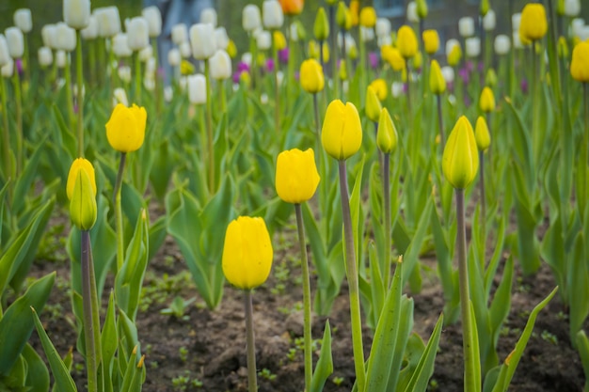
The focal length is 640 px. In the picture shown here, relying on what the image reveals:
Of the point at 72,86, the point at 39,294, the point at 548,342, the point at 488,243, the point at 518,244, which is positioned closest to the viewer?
the point at 39,294

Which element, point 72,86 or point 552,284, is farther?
point 72,86

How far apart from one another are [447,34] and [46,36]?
7.59 m

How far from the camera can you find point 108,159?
8.71 feet

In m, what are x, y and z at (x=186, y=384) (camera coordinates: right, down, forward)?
(-0.26, 0.46, 1.57)

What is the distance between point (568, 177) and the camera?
1.93 m

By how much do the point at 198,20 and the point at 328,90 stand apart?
5439 mm

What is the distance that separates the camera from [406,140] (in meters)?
2.35

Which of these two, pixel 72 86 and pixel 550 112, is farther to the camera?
pixel 72 86

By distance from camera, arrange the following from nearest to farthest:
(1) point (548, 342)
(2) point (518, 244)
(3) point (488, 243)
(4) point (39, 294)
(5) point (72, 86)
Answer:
(4) point (39, 294) < (1) point (548, 342) < (2) point (518, 244) < (3) point (488, 243) < (5) point (72, 86)

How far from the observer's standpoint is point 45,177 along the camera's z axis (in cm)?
295

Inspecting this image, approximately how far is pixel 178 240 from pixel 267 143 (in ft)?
4.39

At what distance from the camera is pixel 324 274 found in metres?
1.78

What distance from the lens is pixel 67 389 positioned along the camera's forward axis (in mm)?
1060

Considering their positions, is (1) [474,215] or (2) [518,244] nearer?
(1) [474,215]

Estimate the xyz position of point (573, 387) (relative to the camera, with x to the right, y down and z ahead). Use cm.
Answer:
(65, 45, 151)

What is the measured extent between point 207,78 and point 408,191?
787 mm

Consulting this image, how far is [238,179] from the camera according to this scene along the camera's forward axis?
2258 mm

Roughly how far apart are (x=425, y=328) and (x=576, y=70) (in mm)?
793

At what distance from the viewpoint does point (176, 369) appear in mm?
1638

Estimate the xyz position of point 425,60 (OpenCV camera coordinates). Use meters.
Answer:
(0.60, -0.62, 2.93)

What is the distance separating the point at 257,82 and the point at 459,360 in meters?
2.37

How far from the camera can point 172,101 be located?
358cm
